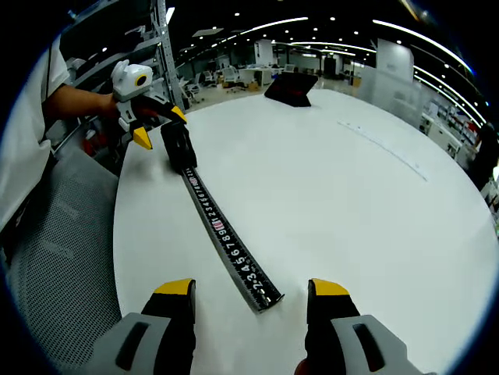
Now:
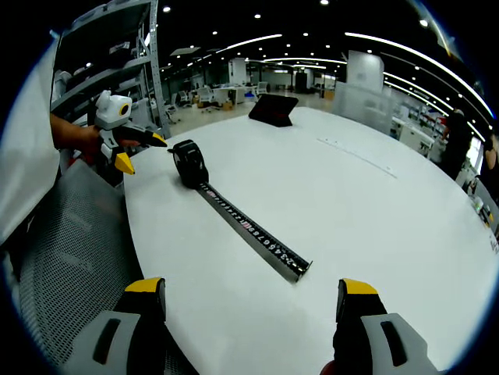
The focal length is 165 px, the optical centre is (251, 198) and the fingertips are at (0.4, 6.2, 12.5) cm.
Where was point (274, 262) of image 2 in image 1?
[239, 281]
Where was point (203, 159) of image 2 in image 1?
[189, 142]
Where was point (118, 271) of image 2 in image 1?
[99, 262]
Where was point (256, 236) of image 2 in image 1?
[224, 242]
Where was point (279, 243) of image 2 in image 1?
[250, 257]
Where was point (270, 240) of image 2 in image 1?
[241, 250]
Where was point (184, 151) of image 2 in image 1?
[170, 132]
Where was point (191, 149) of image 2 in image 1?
[177, 130]
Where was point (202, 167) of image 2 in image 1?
[189, 150]
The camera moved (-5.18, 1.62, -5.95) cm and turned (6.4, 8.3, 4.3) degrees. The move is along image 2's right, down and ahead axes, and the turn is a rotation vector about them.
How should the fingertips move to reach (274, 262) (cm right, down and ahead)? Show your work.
In image 1: (239, 281)
Lens distortion: small
Corrected for the turn = (239, 281) rotated by (-6.4, -8.3, -4.3) degrees = (221, 309)
Parallax in x = 221 − 274 = -53 px
Pixels from centre = 221 − 251 = -30 px
Depth = (focal length × move right − pixels from centre × move ahead) / parallax = (165 × (-5.18) − (-30) × (-5.95)) / (-53) = (-854.7 − 178.5) / (-53) = -1033.2 / (-53) = 19.5 cm
Right of the camera ≈ 2.8 cm
Down from the camera ≈ 8.0 cm
From the fingertips = (right, down, depth) − fingertips = (2.8, 8.0, 19.5) − (0.4, 6.2, 12.5) = (2.4, 1.8, 7.0) cm
Would the fingertips close on that exact spot? no
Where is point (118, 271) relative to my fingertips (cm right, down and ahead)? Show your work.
In image 1: (99, 262)
Lens distortion: too large to triangulate
Depth ≈ 17.5 cm
Right of the camera ≈ -20.7 cm
Down from the camera ≈ 11.3 cm
From the fingertips = (right, down, depth) − fingertips = (-20.7, 11.3, 17.5) − (0.4, 6.2, 12.5) = (-21.1, 5.1, 5.0) cm
Would the fingertips close on that exact spot? no
